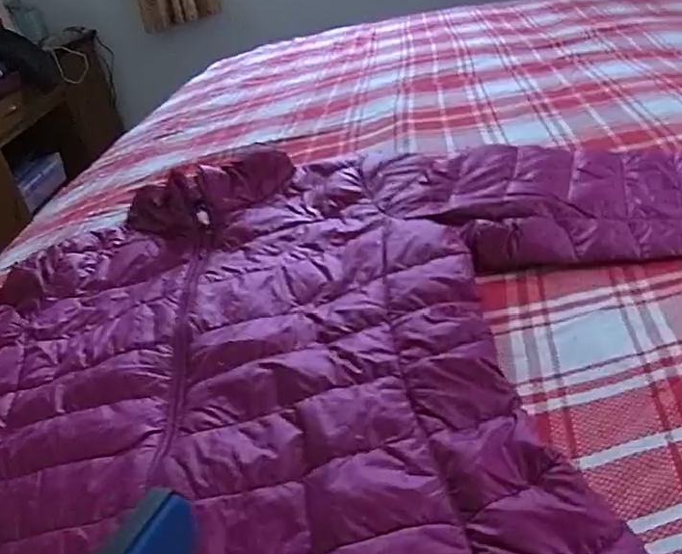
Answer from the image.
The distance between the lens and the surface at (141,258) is 555 mm.
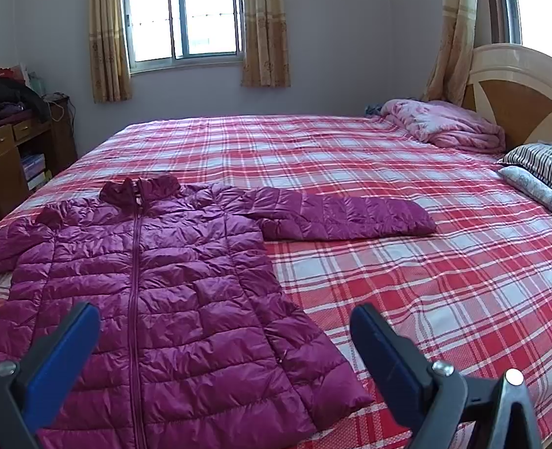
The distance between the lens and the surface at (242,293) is 376 mm.
